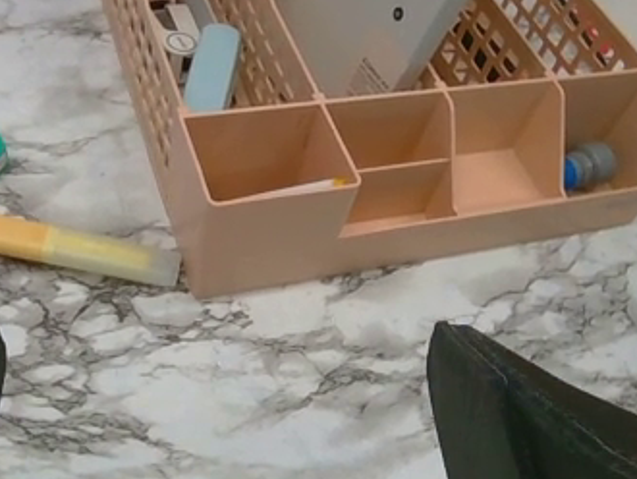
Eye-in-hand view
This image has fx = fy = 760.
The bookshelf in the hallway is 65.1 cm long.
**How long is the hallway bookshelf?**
65.1 cm

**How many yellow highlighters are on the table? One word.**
One

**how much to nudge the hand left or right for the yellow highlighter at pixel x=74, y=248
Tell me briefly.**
I'd say 0.092 meters to the left.

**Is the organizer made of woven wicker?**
No, it looks like plastic

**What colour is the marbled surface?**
White with grey veins

